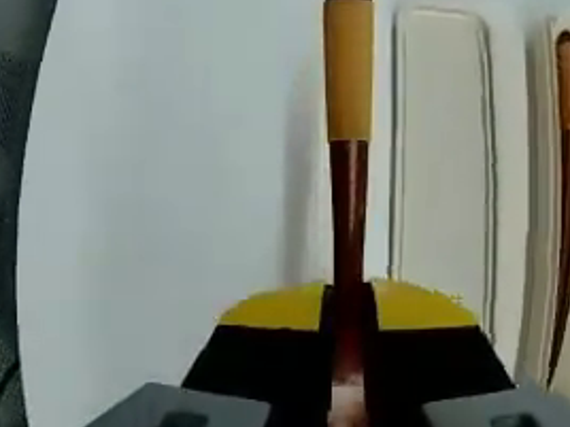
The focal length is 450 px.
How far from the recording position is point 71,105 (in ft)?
0.677

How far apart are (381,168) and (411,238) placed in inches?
1.47

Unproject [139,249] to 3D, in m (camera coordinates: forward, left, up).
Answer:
(0.207, 0.069, -0.020)

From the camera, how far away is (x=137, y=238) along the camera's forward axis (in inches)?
8.15

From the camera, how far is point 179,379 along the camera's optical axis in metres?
0.206

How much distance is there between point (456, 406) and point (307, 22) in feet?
0.645

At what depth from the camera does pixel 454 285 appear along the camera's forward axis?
21.3 centimetres

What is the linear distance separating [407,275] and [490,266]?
0.044 metres

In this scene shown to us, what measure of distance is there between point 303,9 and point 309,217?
0.106 meters

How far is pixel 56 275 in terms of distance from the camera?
204mm

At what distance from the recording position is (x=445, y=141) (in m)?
0.214

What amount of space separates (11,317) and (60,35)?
0.160 metres

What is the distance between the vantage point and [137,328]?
206 millimetres

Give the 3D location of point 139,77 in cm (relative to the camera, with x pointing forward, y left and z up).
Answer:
(20.9, 7.4, 6.4)

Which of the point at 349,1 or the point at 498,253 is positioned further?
the point at 498,253

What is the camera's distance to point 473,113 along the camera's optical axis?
0.215m

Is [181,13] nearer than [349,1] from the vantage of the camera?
No

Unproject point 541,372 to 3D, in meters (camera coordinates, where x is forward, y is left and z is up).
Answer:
(0.195, -0.124, -0.092)

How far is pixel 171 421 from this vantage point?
0.068 m

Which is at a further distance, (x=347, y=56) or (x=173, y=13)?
(x=173, y=13)

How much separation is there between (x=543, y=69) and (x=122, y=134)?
0.225m
